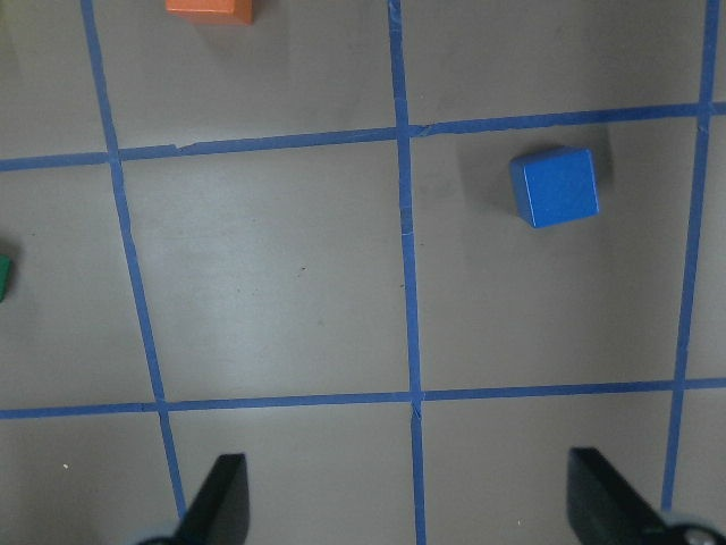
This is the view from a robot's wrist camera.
- how far forward along the tool axis is the blue block at x=553, y=182 relative to the finger tips
A: 23.8 centimetres
B: 35.7 centimetres
- A
- If you want to line up with the blue block at x=553, y=182, is it a left or a right move?
A: right
B: left
- A
- Which direction, up or down in its own view, must the hand go to point right at the blue block at x=553, y=182?
A: up
B: down
- A
